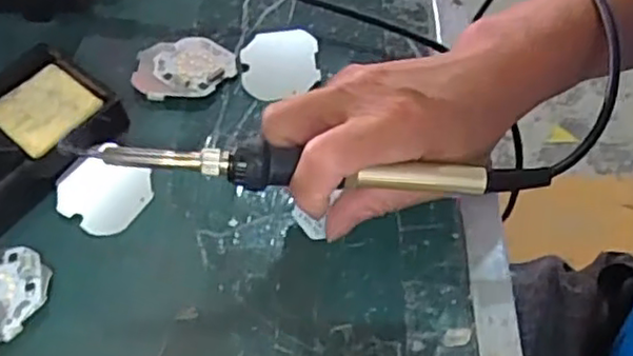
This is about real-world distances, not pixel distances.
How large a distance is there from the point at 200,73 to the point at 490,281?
20.8 cm

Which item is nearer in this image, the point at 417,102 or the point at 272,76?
the point at 417,102

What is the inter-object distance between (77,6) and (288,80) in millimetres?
157

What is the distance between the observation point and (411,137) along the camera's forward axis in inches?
11.75

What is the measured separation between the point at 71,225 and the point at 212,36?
0.510 feet

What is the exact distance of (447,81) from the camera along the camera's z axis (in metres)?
0.321

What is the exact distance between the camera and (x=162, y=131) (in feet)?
1.352

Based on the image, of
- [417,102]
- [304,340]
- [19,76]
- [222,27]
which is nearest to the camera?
[417,102]

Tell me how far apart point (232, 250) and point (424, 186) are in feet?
0.356

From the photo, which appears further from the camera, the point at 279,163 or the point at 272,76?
the point at 272,76

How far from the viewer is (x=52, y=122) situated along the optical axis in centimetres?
39.0

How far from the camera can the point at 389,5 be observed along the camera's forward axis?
459 mm

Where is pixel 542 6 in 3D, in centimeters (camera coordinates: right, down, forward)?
(11.7, -8.9, 36.3)

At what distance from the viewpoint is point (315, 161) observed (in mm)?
284

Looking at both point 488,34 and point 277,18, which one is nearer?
point 488,34

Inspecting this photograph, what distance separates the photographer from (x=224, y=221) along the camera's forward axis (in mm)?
371

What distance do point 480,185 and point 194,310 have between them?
151mm

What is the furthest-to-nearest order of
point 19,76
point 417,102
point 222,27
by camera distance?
1. point 222,27
2. point 19,76
3. point 417,102

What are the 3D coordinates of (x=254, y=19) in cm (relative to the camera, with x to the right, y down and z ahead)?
(-4.1, -10.4, 45.3)

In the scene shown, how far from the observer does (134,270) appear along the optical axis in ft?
1.172

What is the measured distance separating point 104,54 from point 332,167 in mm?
216

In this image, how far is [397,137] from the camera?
29.4cm

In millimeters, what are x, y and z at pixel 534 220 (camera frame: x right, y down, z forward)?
(390, 76, 1261)
